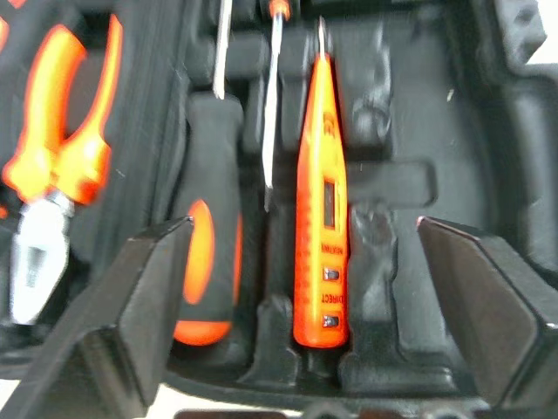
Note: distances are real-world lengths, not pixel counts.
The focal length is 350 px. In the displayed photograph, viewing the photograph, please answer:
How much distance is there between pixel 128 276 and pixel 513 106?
13.7cm

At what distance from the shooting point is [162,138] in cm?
14.9

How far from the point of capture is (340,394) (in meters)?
0.109

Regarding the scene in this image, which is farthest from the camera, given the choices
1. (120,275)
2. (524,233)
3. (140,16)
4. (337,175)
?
(140,16)

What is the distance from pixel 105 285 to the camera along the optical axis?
0.216ft

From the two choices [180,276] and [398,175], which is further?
[398,175]

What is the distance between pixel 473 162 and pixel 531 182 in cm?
2.4

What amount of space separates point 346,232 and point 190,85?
0.318 feet

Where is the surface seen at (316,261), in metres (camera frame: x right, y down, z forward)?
(0.012, 0.018, 0.119)

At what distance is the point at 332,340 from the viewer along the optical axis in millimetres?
116

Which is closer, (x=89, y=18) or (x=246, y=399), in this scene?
(x=246, y=399)

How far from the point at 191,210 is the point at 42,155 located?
7.5cm

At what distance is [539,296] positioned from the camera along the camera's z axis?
0.205 ft

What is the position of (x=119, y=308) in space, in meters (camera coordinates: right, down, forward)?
(-0.029, 0.018, 0.061)

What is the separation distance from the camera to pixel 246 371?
11.8 centimetres

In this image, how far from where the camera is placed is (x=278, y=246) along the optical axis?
0.134 m

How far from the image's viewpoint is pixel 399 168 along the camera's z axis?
0.140 m

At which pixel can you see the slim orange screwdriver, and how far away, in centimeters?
(320, 205), 12.5 centimeters
